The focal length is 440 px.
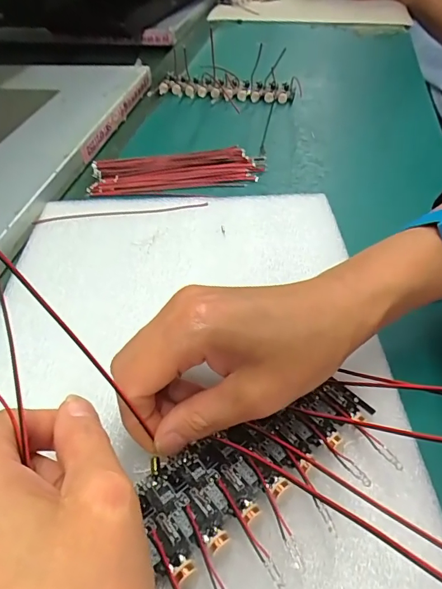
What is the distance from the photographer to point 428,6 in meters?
0.85

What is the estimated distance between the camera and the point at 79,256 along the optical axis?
0.977ft

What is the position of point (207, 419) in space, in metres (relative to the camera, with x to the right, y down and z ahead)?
(-0.005, 0.050, 0.176)

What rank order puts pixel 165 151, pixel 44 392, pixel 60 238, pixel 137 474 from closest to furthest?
1. pixel 137 474
2. pixel 44 392
3. pixel 60 238
4. pixel 165 151

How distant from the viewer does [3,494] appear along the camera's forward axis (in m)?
0.12

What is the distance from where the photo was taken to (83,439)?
0.15 m

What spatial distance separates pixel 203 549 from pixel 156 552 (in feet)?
0.06

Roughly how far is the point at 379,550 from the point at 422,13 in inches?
39.62

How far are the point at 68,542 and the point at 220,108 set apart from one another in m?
0.48

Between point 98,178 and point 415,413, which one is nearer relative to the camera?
point 415,413

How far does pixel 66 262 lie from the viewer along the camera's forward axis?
293 mm

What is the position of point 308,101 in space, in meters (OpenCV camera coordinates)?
(0.102, -0.224, 0.513)

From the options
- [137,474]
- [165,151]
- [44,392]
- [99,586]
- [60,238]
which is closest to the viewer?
[99,586]

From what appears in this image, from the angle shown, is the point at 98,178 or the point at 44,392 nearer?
the point at 44,392

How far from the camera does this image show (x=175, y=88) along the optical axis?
533 millimetres

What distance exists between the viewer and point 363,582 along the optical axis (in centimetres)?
16.0

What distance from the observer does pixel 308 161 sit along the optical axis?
0.41 metres

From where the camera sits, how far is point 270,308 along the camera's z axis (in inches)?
6.83

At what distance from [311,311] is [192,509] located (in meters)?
0.09

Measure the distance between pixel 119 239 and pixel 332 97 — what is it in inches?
14.65

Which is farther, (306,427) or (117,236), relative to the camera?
(117,236)

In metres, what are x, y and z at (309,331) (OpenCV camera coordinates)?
(0.034, 0.014, 0.171)

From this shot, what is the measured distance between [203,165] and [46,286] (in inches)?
7.37
